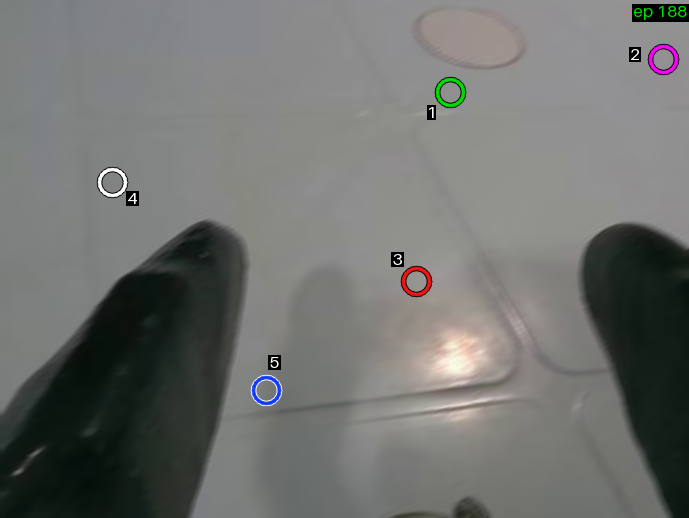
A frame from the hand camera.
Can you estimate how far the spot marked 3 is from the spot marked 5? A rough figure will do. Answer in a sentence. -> The direct distance between the spot marked 5 and the spot marked 3 works out to 2in.
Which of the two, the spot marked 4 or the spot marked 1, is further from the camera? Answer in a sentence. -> Between the spot marked 4 and the spot marked 1, the more distant from the lens is the spot marked 1.
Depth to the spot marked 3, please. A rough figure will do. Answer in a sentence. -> The camera is separated from the spot marked 3 by 7in.
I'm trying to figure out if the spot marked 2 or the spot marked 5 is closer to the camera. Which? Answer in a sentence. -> Measured from the camera, the closer of the spot marked 2 and the spot marked 5 is the spot marked 5.
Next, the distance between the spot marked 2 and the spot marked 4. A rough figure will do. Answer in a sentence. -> The straight-line distance between the spot marked 2 and the spot marked 4 is 9in.
